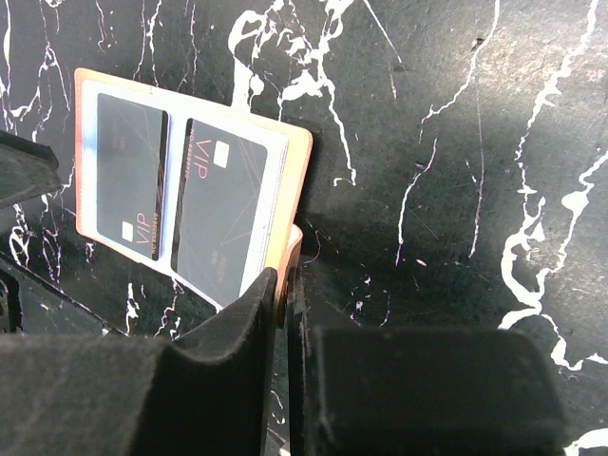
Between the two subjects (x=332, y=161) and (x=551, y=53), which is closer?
(x=551, y=53)

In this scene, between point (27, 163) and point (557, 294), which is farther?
point (27, 163)

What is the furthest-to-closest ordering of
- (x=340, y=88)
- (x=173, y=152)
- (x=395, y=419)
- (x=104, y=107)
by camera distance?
(x=104, y=107)
(x=173, y=152)
(x=340, y=88)
(x=395, y=419)

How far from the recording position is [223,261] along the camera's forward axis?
18.3cm

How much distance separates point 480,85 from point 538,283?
0.07 meters

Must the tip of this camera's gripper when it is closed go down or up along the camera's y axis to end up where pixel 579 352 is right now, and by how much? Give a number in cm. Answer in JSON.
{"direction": "down", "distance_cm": 2.8}

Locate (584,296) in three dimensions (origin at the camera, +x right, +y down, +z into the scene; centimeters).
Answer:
(9.9, 2.3, 13.1)

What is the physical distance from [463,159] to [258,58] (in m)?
0.10

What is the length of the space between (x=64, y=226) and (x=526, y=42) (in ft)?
0.96

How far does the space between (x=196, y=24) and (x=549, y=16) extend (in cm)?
14.6

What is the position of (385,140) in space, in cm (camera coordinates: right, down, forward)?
(3.2, -3.7, 15.0)

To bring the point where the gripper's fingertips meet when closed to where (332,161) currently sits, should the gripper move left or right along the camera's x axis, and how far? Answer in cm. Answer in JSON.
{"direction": "right", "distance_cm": 2.0}

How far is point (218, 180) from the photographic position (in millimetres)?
174

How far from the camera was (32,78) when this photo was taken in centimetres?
24.3

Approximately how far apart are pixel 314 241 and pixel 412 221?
46 millimetres

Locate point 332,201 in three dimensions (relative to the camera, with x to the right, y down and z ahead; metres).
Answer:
(0.013, -0.013, 0.167)

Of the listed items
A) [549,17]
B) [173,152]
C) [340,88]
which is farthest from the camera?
[173,152]

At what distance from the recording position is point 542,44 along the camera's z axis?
120 mm

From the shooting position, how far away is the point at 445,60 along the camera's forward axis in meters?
0.13

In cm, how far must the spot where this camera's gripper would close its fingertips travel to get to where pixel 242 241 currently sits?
3.4

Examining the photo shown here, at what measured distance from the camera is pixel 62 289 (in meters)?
0.29

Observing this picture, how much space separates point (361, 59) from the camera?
0.481 ft

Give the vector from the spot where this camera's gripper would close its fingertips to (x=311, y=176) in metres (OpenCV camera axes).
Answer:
(0.011, -0.042, 0.019)

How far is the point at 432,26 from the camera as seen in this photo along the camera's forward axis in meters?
0.13

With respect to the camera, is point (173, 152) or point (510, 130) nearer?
point (510, 130)

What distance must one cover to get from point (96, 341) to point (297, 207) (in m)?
0.14

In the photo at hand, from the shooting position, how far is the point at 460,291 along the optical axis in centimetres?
15.0
